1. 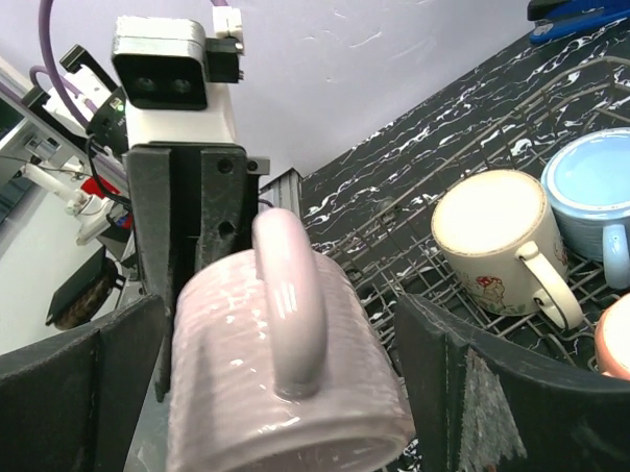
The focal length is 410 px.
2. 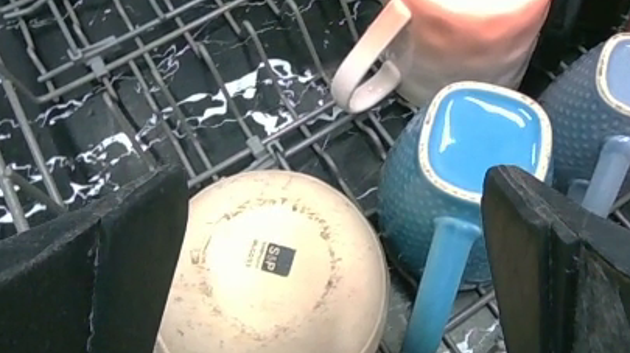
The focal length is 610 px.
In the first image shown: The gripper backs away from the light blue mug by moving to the left.
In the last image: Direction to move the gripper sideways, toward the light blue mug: right.
